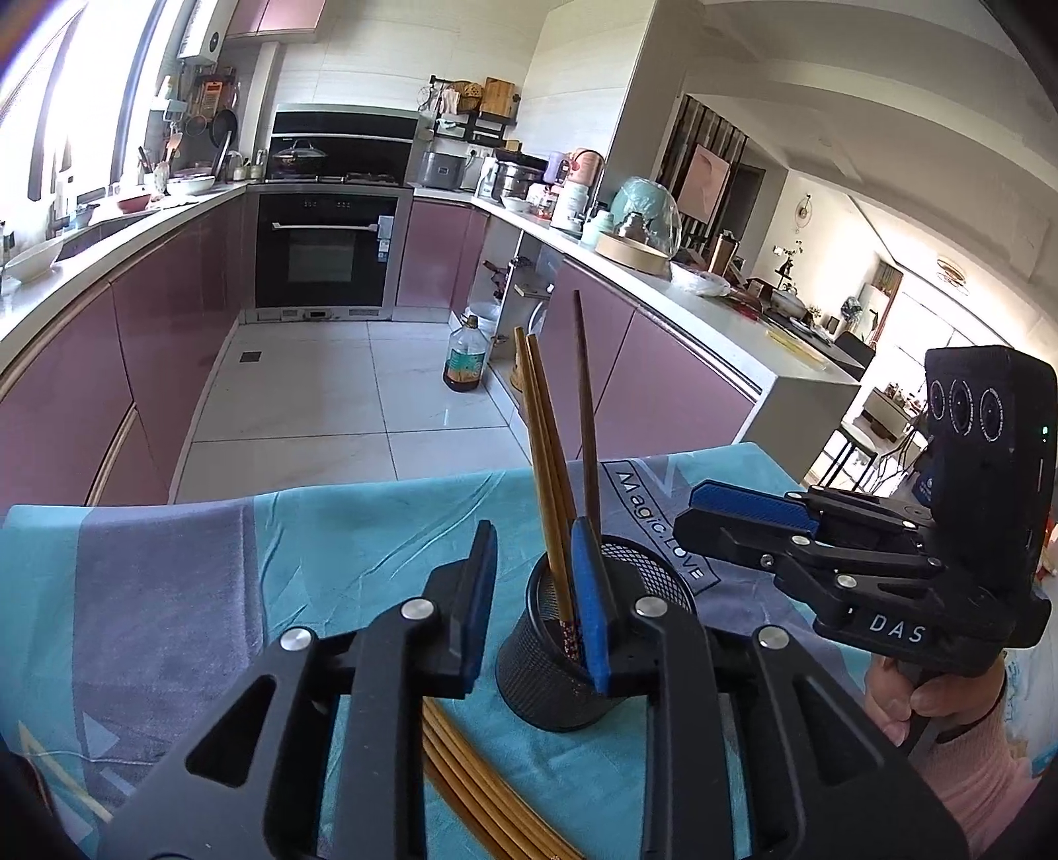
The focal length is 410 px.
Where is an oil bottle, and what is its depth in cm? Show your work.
Location: (467, 358)
Edge pixels: (458, 392), (475, 317)
Size in the image = √((475 − 458)² + (392 − 317)²) = 77 px
True size ≈ 34.1 cm
Depth = focal length × true size ÷ size in the image = 410 × 34.1 ÷ 77 = 181.6 cm
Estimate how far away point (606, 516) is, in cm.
35.1
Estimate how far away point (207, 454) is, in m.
1.09
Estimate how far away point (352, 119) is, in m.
1.67
